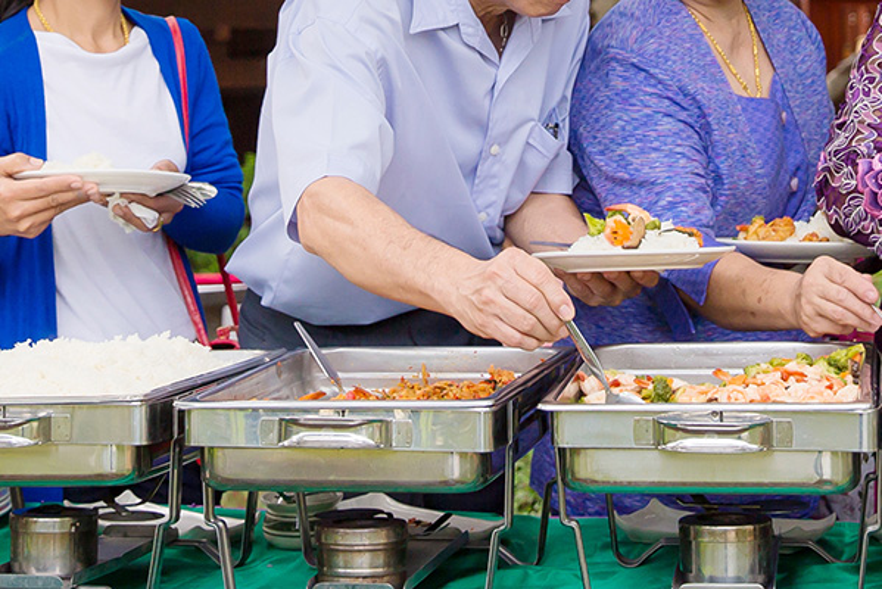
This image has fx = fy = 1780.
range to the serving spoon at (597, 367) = 1.911 m
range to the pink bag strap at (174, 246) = 2.558 m
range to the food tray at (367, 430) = 1.709 m
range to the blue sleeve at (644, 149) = 2.246 m
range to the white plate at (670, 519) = 2.004 m
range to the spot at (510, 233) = 2.381 m
